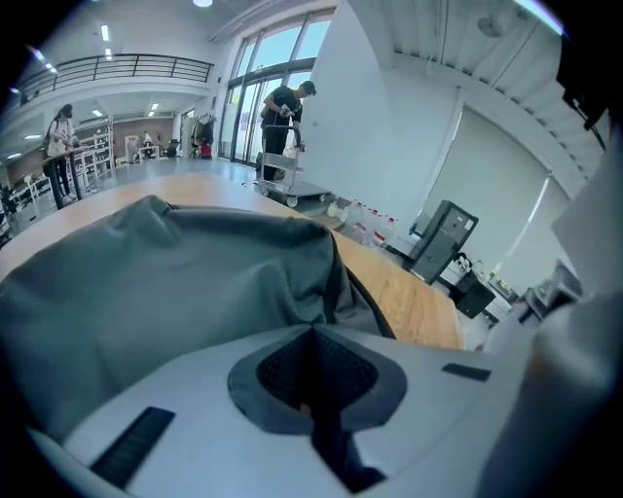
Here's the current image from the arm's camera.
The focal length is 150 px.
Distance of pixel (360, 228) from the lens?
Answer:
Pixel (360, 228) sits about 217cm away.
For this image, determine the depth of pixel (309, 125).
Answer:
Depth: 211cm.
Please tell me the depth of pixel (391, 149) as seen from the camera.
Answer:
Looks like 168cm.
